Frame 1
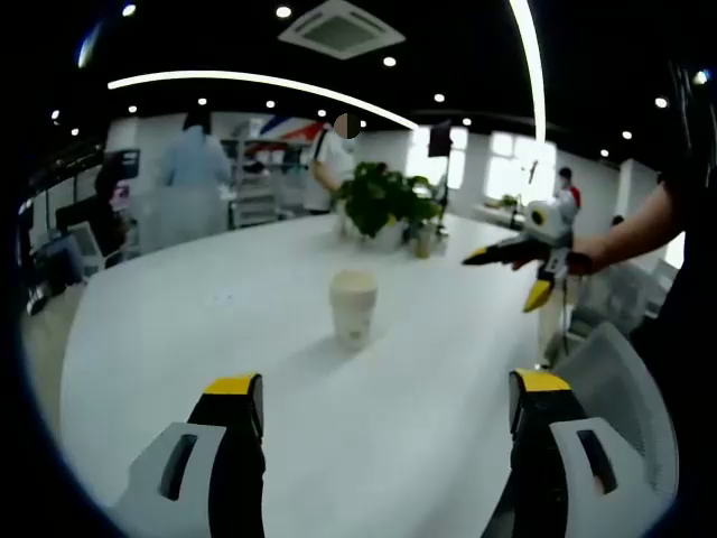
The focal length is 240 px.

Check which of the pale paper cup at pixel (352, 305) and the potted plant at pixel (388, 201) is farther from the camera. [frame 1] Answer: The potted plant is deeper.
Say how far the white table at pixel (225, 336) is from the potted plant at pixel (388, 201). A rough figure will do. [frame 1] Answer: 59 centimeters or so.
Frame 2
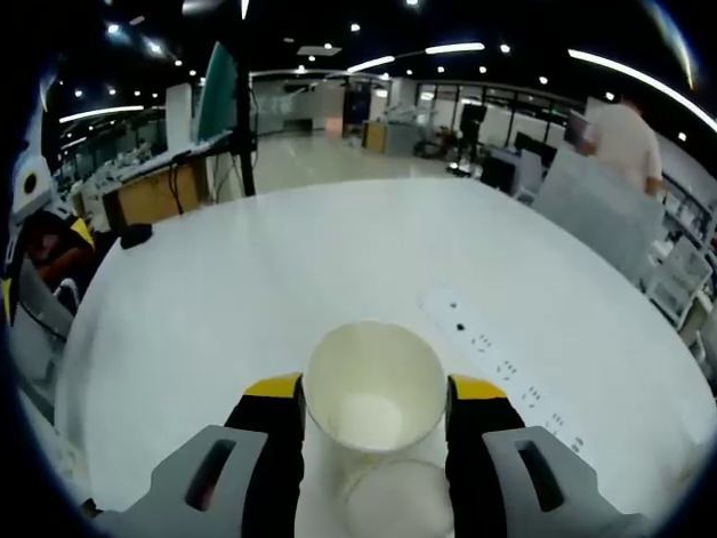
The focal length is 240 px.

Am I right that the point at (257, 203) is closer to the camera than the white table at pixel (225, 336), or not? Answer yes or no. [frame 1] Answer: No.
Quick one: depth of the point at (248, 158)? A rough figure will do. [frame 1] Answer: Around 401 centimeters.
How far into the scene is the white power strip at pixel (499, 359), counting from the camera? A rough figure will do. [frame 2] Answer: The camera is 21 centimeters from the white power strip at pixel (499, 359).
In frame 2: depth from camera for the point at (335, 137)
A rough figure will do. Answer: 545 centimeters, roughly.
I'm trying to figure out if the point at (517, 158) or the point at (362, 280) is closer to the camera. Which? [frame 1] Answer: It looks like the point at (362, 280) is nearer.
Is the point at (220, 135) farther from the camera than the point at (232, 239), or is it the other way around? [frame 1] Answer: That's the point at (220, 135).
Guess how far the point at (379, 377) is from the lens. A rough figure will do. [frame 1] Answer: The depth is 32 centimeters.
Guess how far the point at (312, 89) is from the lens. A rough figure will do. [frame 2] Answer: I'd say 479 centimeters.
